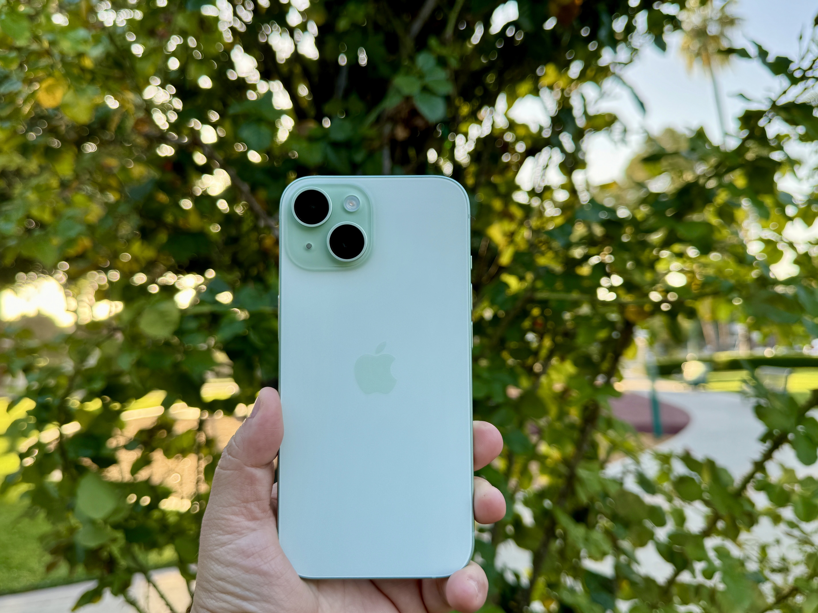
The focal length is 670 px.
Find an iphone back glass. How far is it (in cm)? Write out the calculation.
Position in the image: (376, 382)
Opposite edges: (373, 575), (380, 176)
Apparent span = √((380 - 373)² + (575 - 176)²) = 399 px
Actual span ≈ 14.7 cm
Distance = focal length · actual span / apparent span = 670 · 14.7 / 399 = 24.7 cm
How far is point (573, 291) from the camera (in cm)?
29.8
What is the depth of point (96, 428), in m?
0.272
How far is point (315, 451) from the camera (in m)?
0.244
